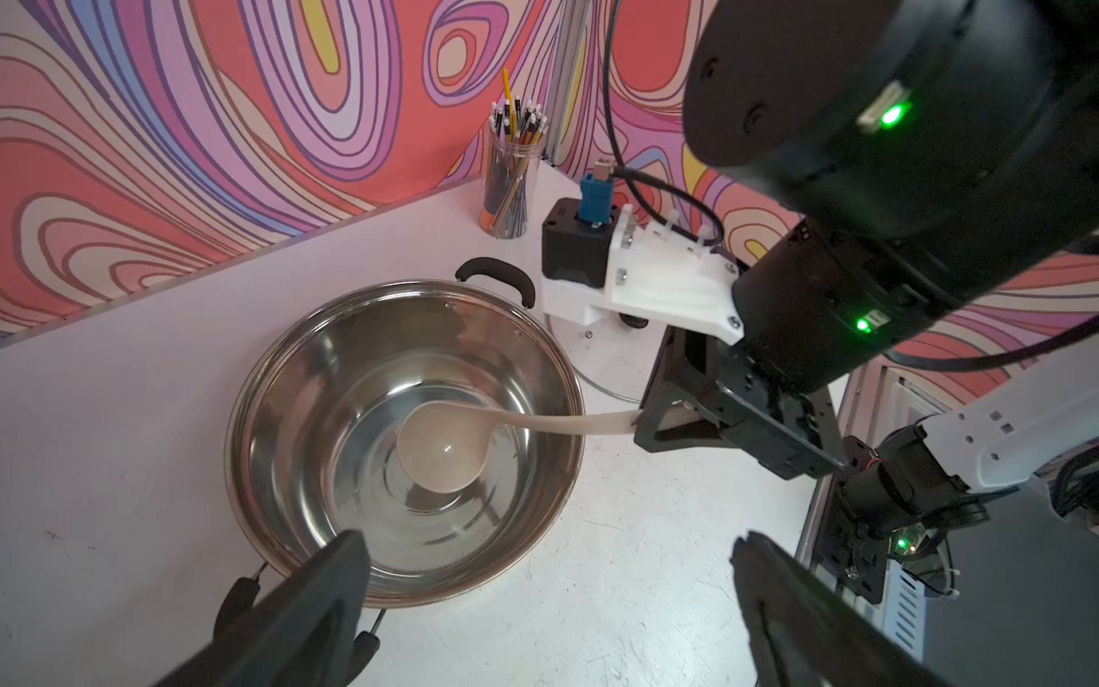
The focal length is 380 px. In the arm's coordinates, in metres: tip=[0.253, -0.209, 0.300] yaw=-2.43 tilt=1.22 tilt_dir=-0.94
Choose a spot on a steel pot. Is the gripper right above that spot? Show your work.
Steel pot: pixel (402, 344)
Going straight down, the gripper lands at: (475, 664)
Error right in the image ≈ -0.111 m
Error up in the image ≈ 0.239 m
Image right, in the arm's axes = (cos(yaw), sin(yaw)) = (cos(-2.43), sin(-2.43)) = (-0.757, -0.653)
Image up, in the arm's axes = (-sin(yaw), cos(yaw)) = (0.653, -0.757)
Move = error right * image right + error up * image up = -0.111 * (-0.757, -0.653) + 0.239 * (0.653, -0.757) = (0.240, -0.108) m
Target = tip + move = (0.253, -0.209) + (0.240, -0.108) = (0.493, -0.317) m
Distance to move = sqrt(0.240^2 + (-0.108)^2) = 0.263 m
Lined up (within 0.02 m)? 0.263 >= 0.02, so no
